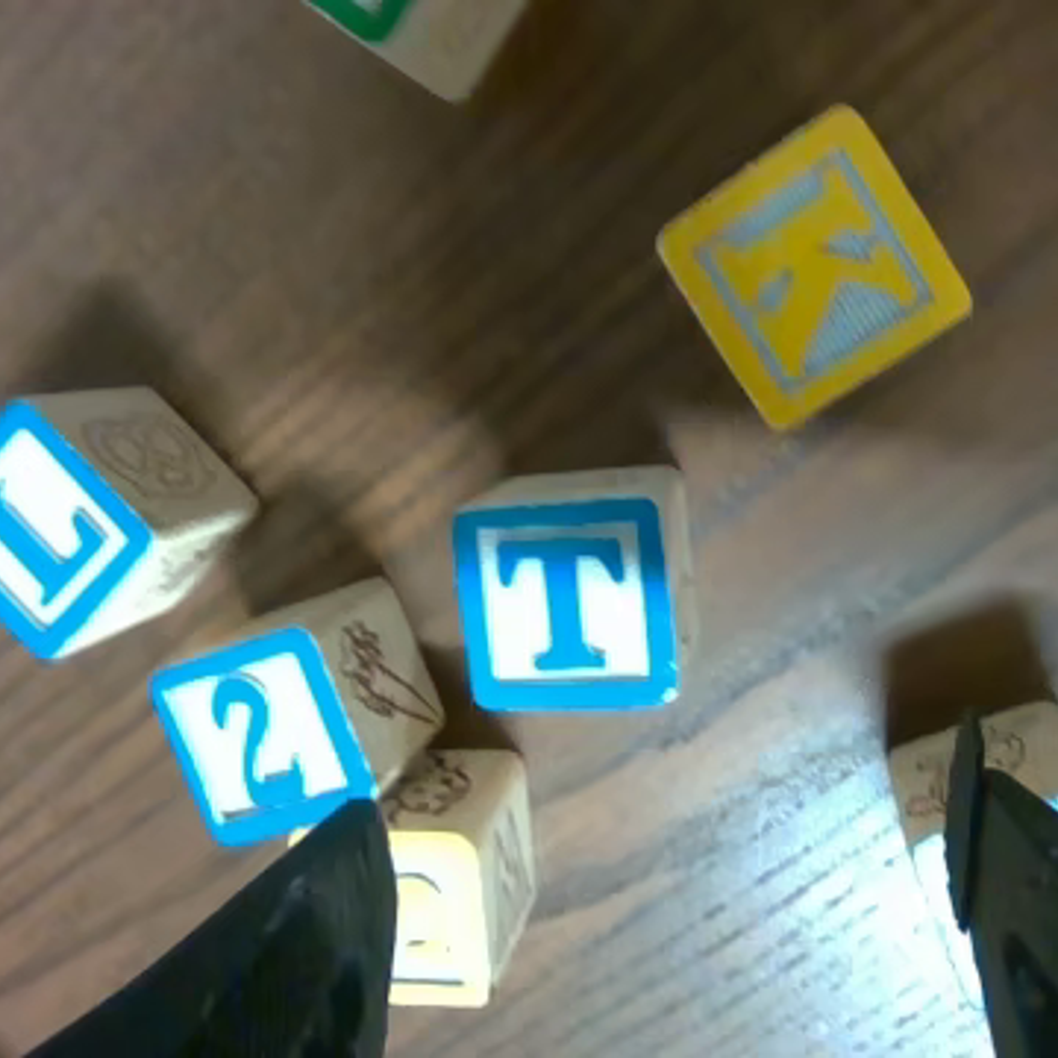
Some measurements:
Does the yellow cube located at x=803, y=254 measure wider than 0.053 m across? No.
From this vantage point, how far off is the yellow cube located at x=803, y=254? 0.121 m.
